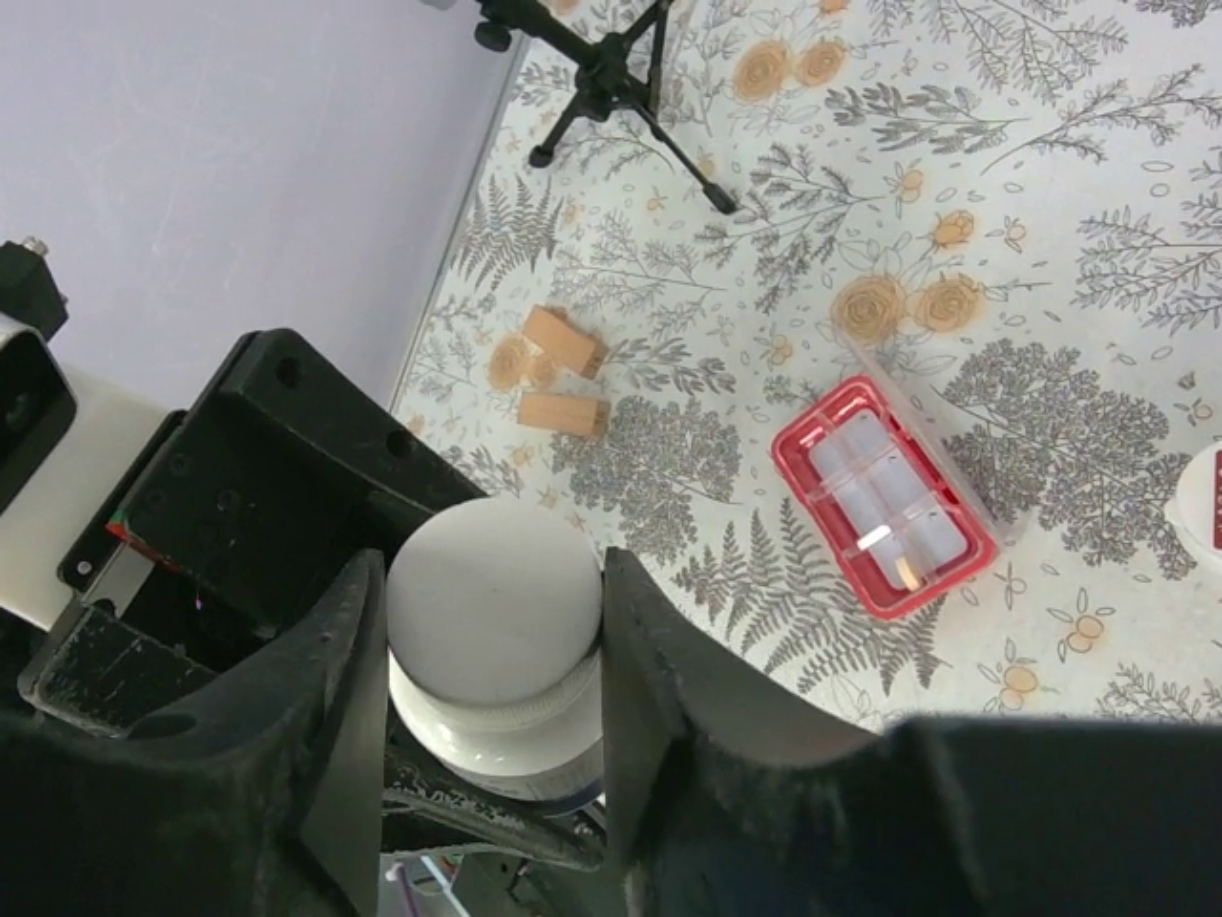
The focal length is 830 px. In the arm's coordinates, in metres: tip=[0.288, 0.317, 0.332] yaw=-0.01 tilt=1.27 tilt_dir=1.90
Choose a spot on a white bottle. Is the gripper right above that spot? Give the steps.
White bottle: at (497, 572)
Spot straight below the gripper: (1036, 628)
Offset right in the picture ≈ 0.008 m (measured in the arm's xy plane; from this camera angle, the point appears left of the landing spot)
Offset up in the picture ≈ -0.002 m
Picture right, in the arm's axes = (cos(yaw), sin(yaw)) = (cos(-0.01), sin(-0.01)) = (1.000, -0.010)
Picture up, in the arm's axes = (-sin(yaw), cos(yaw)) = (0.010, 1.000)
Move = offset right × picture right + offset up × picture up = 0.008 × (1.000, -0.010) + (-0.002) × (0.010, 1.000) = (0.008, -0.002) m
Goal = tip + move = (0.288, 0.317) + (0.008, -0.002) = (0.296, 0.315) m
Distance to move = √(0.008² + (-0.002)²) = 0.008 m
Lined up (within 0.02 m)? 0.008 < 0.02, so yes
